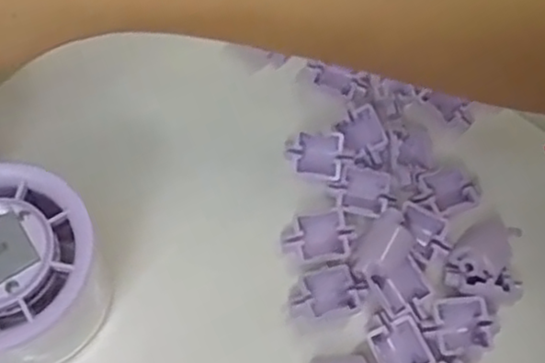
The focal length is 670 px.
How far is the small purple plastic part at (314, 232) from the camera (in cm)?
26.5
